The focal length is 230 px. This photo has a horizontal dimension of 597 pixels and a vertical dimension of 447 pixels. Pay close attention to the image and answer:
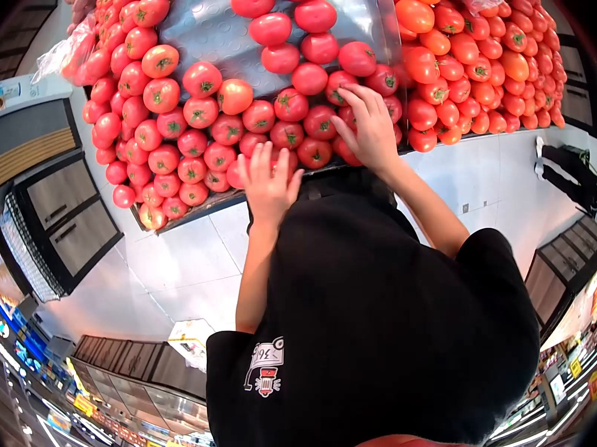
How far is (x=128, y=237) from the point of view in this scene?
1.575 metres

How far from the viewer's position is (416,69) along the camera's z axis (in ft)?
0.917

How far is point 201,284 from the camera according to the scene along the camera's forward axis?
1822 mm

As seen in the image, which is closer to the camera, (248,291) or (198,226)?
(248,291)

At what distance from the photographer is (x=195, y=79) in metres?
0.298

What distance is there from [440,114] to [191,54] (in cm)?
49.8

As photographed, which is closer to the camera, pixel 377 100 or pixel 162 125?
pixel 377 100

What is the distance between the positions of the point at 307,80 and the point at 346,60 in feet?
0.257

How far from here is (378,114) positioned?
12.85 inches

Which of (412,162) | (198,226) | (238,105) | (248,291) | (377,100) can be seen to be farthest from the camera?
(198,226)

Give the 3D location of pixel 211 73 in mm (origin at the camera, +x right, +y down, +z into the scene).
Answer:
(-142, -253, 303)

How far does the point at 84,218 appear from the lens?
3.880 feet

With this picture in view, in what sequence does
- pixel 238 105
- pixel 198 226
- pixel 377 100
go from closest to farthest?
pixel 377 100 → pixel 238 105 → pixel 198 226

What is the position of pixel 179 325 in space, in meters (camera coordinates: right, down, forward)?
(-1.215, 1.043, 1.956)

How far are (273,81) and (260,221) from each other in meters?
0.283

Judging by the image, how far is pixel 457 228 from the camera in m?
0.342

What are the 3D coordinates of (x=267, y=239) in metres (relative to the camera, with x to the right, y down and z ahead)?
(-0.062, 0.032, 0.457)

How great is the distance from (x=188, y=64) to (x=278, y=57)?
0.553 feet

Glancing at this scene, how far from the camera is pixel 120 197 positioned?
46.6cm

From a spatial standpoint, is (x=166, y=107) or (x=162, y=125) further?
(x=162, y=125)

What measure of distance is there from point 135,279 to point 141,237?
2.089 feet

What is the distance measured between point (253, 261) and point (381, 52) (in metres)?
0.506

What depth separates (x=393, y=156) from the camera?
1.182 ft
